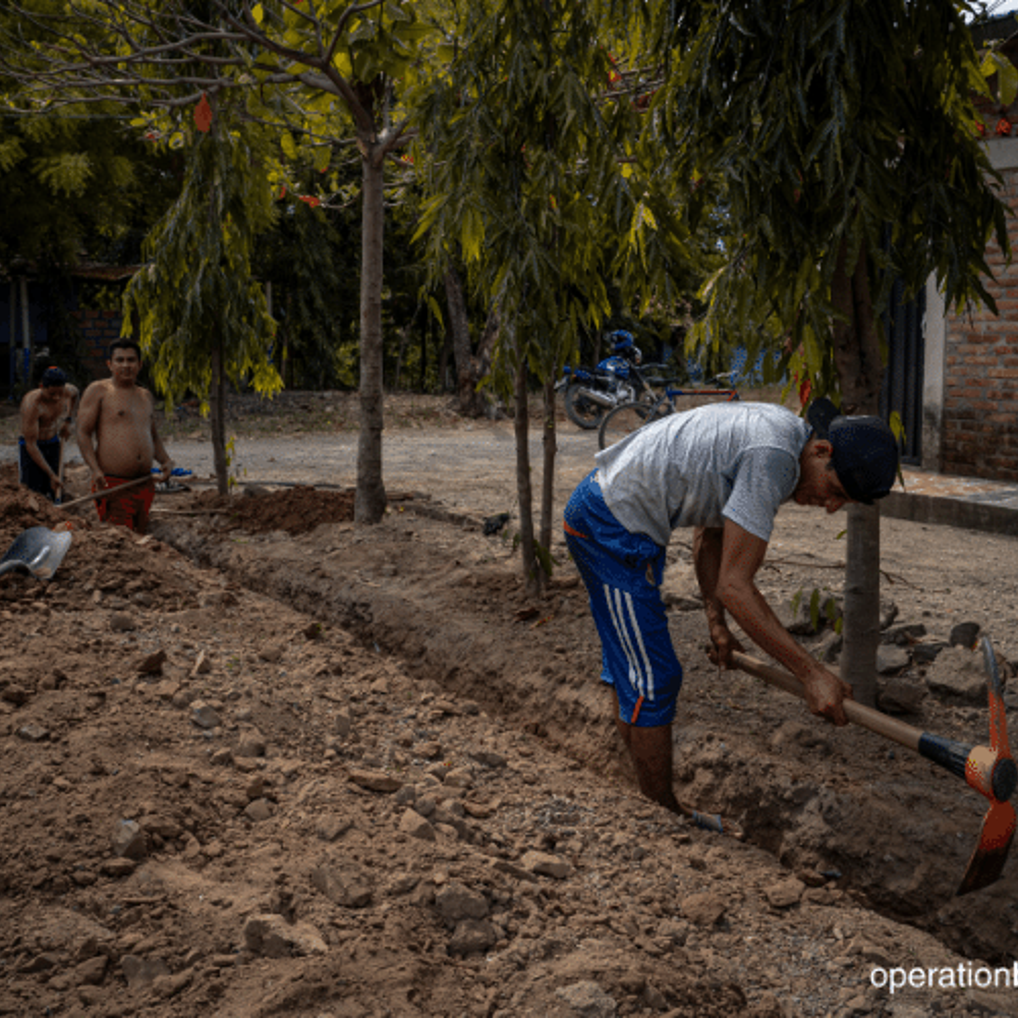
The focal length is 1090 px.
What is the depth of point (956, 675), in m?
4.430
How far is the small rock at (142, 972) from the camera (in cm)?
257.4
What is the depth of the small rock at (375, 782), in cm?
374.4
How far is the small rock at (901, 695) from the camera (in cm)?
429.3
